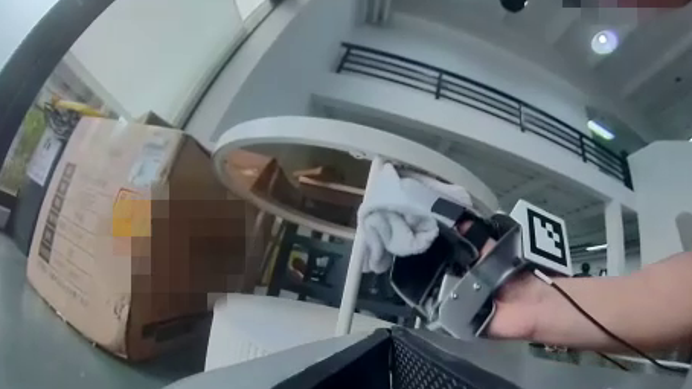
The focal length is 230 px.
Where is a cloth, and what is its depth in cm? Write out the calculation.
Location: (397, 221)
Edges: (371, 186), (428, 245)
Size in pixels = sqrt((428 - 371)**2 + (245 - 186)**2) = 82 px
Real size ~ 8.3 cm
Depth = focal length * real size / size in pixels = 230 * 8.3 / 82 = 23.3 cm
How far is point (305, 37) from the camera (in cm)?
202.6
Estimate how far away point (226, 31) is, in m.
1.315
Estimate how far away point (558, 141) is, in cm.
349.1
